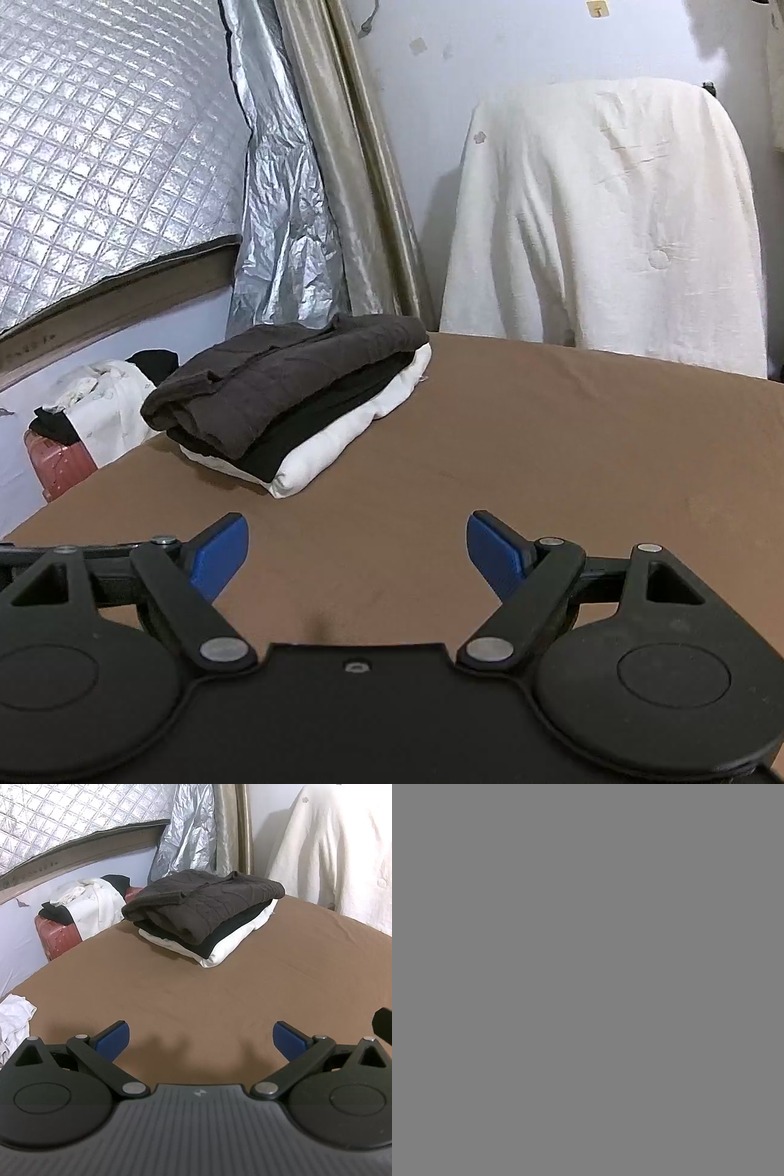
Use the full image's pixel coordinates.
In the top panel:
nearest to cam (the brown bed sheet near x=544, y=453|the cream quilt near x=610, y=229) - The brown bed sheet
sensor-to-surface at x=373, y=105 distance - 139.1 centimetres
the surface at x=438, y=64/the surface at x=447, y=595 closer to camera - The surface at x=447, y=595
